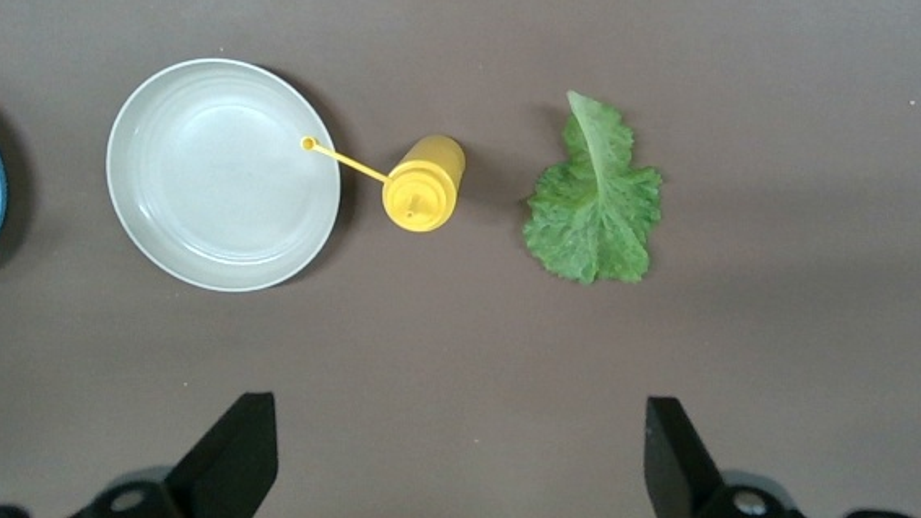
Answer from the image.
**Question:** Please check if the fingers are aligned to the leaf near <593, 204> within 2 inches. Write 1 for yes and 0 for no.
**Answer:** 0

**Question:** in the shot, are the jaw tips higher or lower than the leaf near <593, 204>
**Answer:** Lower.

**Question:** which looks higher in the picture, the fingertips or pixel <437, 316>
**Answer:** Pixel <437, 316>.

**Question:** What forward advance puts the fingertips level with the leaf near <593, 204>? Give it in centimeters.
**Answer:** 36.1 centimeters.

